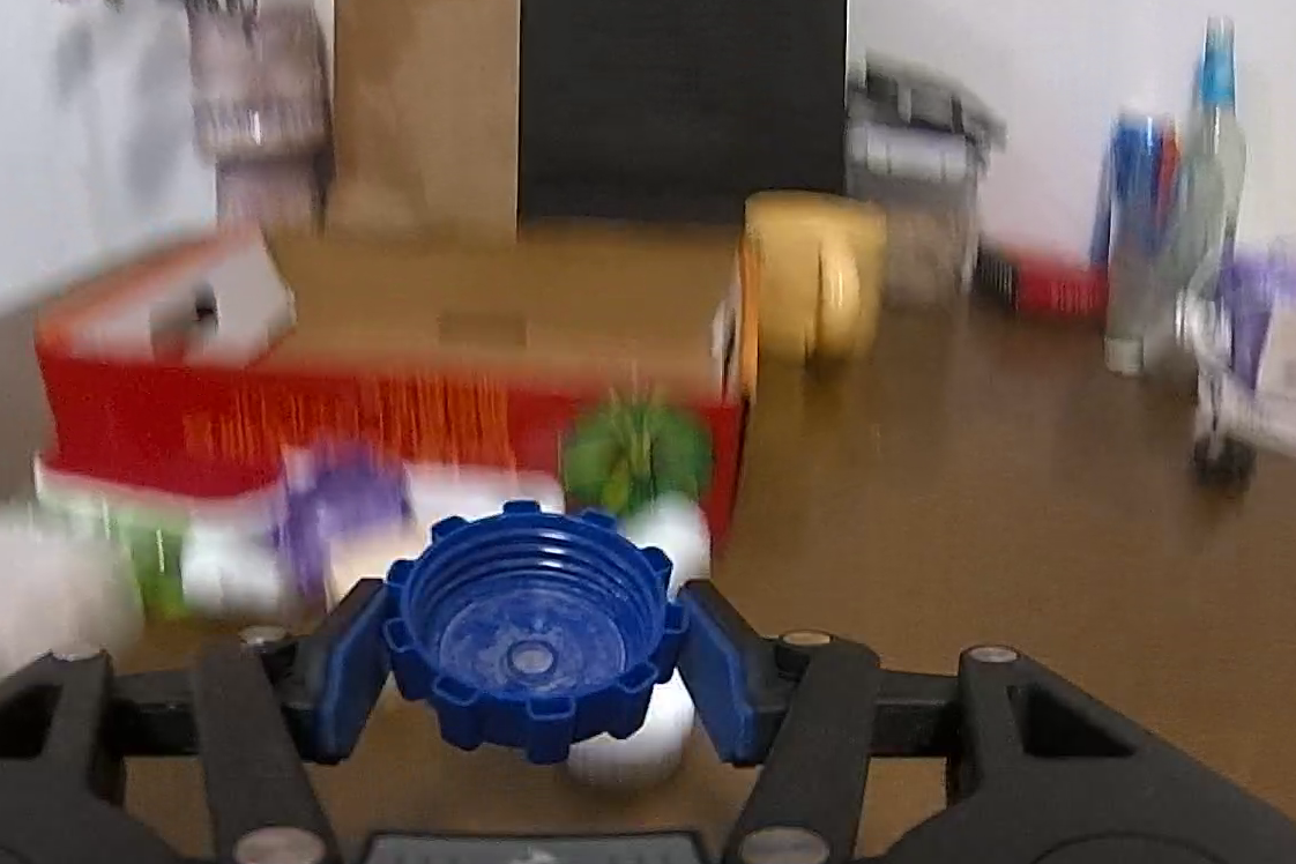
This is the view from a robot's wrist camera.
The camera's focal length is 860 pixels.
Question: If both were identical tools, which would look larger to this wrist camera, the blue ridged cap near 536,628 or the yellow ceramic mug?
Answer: the blue ridged cap

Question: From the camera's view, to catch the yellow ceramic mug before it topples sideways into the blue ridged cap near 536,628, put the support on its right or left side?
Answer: left

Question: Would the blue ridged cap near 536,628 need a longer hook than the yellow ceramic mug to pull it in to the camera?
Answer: no

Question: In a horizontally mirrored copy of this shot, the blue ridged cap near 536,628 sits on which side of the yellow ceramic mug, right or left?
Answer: right

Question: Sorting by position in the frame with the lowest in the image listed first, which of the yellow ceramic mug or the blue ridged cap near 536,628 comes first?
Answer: the blue ridged cap

